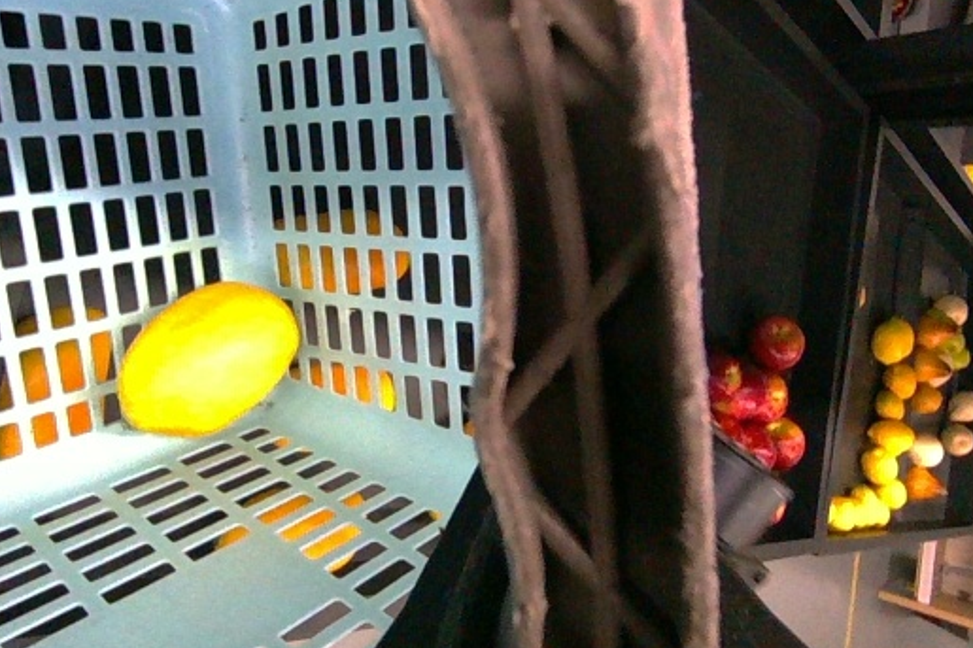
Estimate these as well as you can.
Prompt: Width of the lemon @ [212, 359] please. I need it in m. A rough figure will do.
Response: about 0.06 m

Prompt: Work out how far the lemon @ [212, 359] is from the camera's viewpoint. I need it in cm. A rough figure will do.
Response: about 31 cm

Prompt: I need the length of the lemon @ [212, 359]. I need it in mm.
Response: about 81 mm

